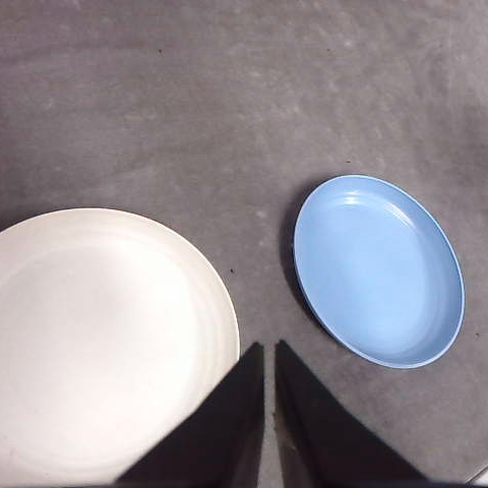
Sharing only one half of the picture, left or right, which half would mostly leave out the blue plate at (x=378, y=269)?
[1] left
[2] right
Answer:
1
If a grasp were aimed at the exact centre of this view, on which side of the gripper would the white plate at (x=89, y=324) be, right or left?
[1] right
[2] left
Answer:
2
